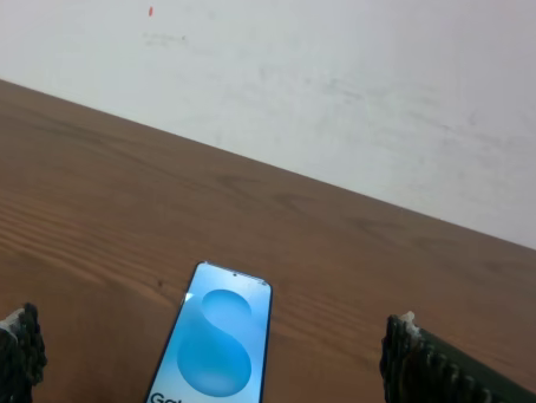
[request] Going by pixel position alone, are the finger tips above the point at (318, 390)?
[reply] yes
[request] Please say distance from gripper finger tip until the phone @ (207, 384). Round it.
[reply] 0.19 meters
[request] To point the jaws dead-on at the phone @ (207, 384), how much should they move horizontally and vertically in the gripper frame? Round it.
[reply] left: 0.01 meters, down: 0.15 meters
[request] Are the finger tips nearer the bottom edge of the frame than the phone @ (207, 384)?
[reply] no
